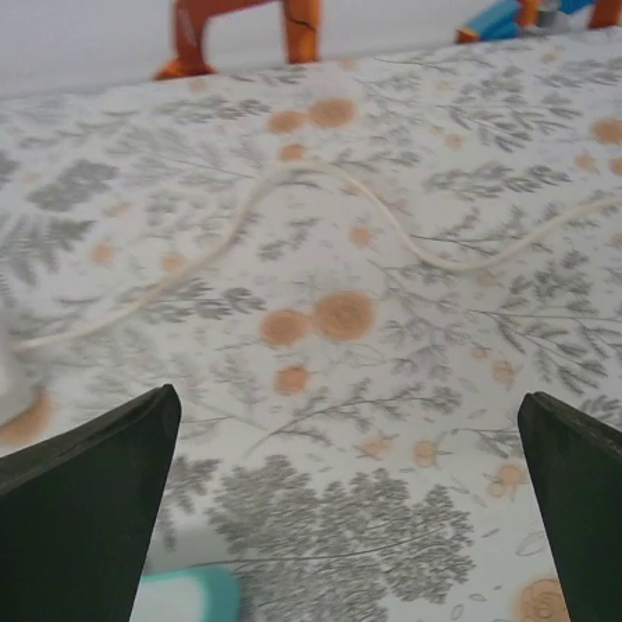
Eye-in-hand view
How far the fingers are from the teal block located at (177,615)? A rough figure will do. Reply in plain English.
154 millimetres in a straight line.
